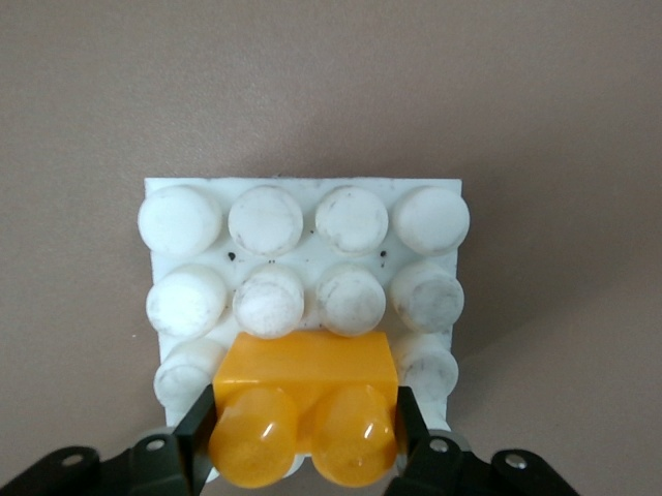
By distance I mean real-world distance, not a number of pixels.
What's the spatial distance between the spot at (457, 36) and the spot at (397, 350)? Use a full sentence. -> The Euclidean distance from the spot at (457, 36) to the spot at (397, 350) measures 13.4 centimeters.
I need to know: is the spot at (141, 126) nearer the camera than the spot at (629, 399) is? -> Yep.
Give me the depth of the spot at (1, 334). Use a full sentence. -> Relative to the camera, the spot at (1, 334) sits at a depth of 16.8 centimeters.
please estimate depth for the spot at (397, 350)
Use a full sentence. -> The distance between the lens and the spot at (397, 350) is 17.6 centimeters.
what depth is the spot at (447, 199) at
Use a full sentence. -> The range from the camera to the spot at (447, 199) is 15.8 centimeters.
